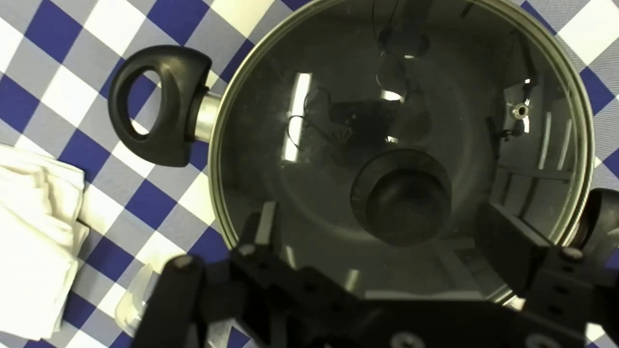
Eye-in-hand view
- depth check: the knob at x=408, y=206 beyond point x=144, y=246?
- nope
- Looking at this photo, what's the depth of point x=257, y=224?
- 13.6 cm
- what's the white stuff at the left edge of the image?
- folded napkins or cloth
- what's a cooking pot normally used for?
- It's used for cooking food, like boiling or simmering, on a stove.
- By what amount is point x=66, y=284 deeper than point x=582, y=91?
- 16.0 cm
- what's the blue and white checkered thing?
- a tablecloth
